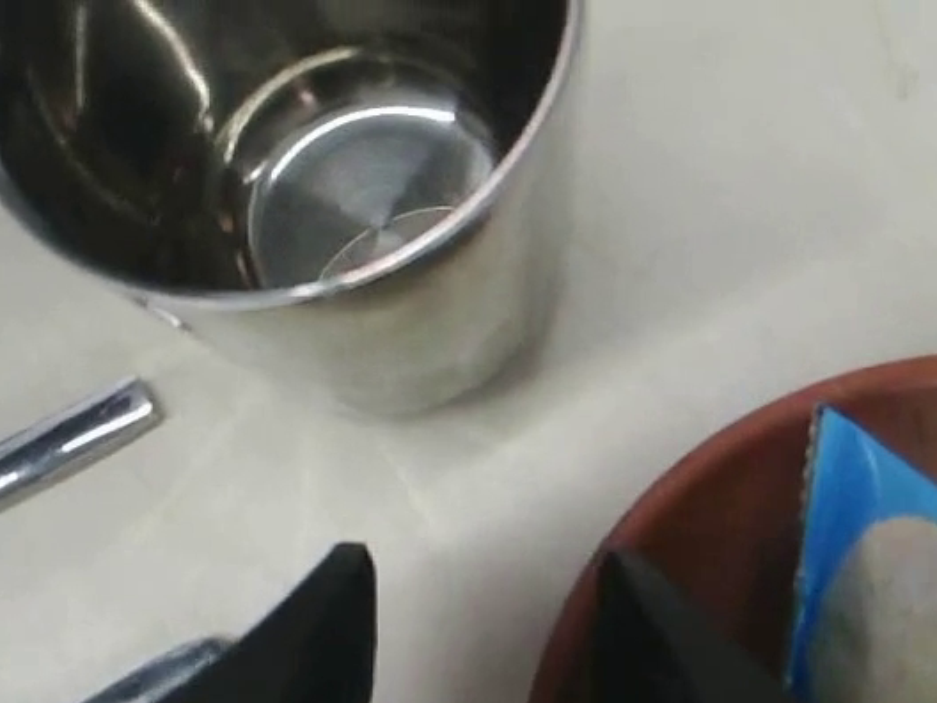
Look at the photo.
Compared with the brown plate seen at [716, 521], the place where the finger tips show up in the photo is lower.
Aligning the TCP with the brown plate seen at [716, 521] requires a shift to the right.
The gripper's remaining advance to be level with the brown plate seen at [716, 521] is 2 cm.
